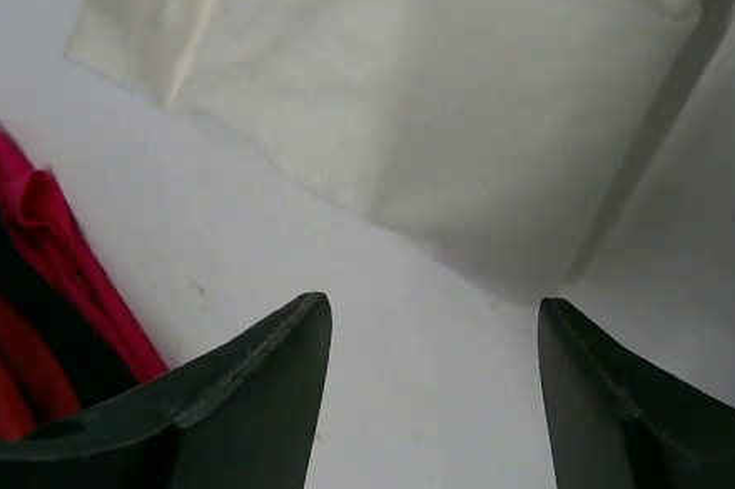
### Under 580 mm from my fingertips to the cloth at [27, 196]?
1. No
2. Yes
2.

